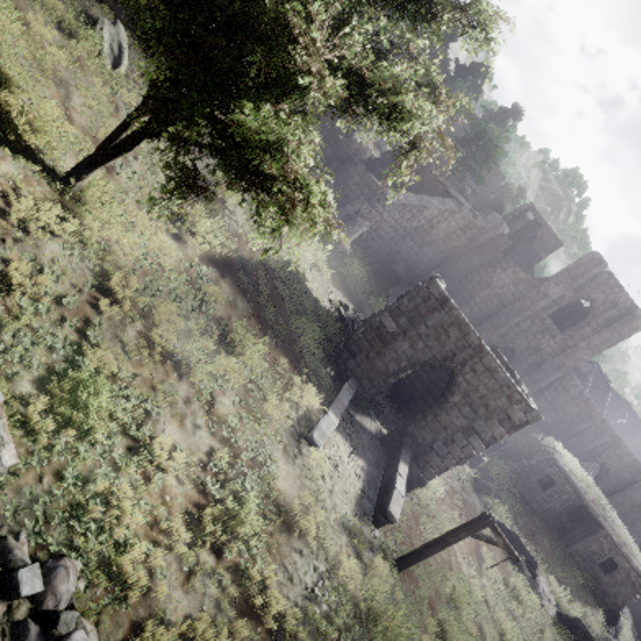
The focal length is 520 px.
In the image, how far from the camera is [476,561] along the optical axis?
23522 mm

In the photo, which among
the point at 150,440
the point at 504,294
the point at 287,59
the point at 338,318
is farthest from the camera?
the point at 504,294

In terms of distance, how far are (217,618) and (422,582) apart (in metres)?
10.1

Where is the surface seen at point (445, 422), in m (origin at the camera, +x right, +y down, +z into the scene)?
(4.46, 3.67, 19.69)

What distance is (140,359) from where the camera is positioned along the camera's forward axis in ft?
37.0

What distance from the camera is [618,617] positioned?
1194 inches

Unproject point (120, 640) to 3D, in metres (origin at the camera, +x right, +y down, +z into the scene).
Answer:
(-3.01, 4.76, 7.81)

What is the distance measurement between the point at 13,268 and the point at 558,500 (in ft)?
103

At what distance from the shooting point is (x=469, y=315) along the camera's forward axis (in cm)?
3913

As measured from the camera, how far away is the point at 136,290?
12332 millimetres

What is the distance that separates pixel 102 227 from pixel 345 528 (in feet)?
31.8

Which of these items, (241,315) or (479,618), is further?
(479,618)

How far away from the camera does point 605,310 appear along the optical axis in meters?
37.1

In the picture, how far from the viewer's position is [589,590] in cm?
3055

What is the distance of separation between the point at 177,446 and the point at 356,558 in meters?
5.85

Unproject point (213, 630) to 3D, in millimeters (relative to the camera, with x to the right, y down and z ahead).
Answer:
(-1871, 5324, 9127)

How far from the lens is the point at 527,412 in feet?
62.4

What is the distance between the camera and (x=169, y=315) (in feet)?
42.1

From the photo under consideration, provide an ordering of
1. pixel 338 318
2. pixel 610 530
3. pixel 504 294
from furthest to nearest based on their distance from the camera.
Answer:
pixel 504 294
pixel 610 530
pixel 338 318

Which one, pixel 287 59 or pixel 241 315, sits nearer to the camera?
pixel 287 59

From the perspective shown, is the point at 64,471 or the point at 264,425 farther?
the point at 264,425

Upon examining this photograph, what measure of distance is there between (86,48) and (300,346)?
11966 millimetres

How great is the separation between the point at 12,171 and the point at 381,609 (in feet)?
42.7
